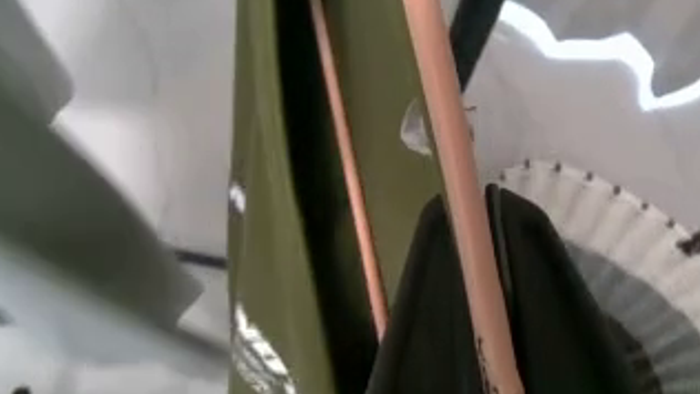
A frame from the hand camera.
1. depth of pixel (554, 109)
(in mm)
1339
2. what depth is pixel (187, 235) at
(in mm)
1184
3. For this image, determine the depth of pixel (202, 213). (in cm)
120.1
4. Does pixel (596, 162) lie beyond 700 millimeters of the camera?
Yep
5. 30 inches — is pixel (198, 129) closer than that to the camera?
Nope
